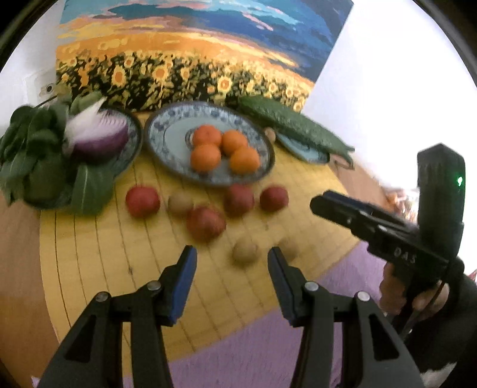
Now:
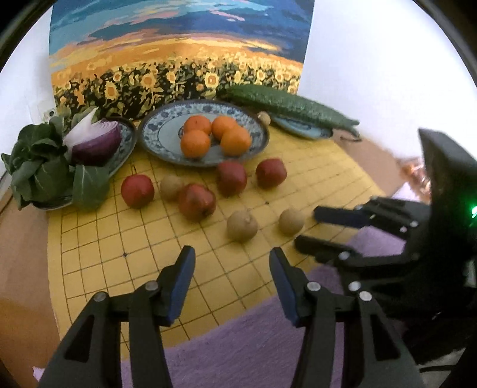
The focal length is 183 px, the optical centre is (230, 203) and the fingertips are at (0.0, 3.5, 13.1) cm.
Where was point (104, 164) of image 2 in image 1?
[107, 164]
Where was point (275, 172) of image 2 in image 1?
[279, 198]
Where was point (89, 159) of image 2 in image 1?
[91, 157]
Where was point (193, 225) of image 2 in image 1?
[200, 245]
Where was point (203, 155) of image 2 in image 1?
[211, 170]
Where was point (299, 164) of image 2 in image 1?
[297, 189]
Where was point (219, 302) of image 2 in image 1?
[221, 318]
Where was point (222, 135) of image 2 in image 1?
[233, 152]
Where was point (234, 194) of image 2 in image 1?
[238, 216]
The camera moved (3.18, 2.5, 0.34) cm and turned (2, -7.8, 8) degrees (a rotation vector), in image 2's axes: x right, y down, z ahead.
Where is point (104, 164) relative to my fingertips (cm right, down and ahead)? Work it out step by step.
In image 1: (107, 164)
Lens distortion: too large to triangulate
Depth ≈ 16.6 cm
Right of the camera ≈ -14.1 cm
Down from the camera ≈ -4.3 cm
From the fingertips = (right, down, depth) - fingertips = (-14.1, -4.3, 16.6) - (0.0, 3.5, 13.1) = (-14.1, -7.8, 3.5) cm
Between the fingers? no
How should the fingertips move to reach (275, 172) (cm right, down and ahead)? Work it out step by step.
In image 1: (279, 198)
Lens distortion: small
Without the rotation = (279, 198) rotated by (-2, 7.8, -8) degrees = (306, 195)
Disparity in x = 306 - 275 = 31 px
Pixels from centre = 306 - 230 = 76 px
Depth = (focal length * move right - pixels from centre * move ahead) / disparity = (183 * 3.18 - 76 * 0.34) / 31 = (581.94 - 25.84) / 31 = 556.1 / 31 = 17.9 cm
Right of the camera ≈ 4.5 cm
Down from the camera ≈ -3.2 cm
From the fingertips = (right, down, depth) - fingertips = (4.5, -3.2, 17.9) - (0.0, 3.5, 13.1) = (4.5, -6.7, 4.8) cm
Between the fingers? no
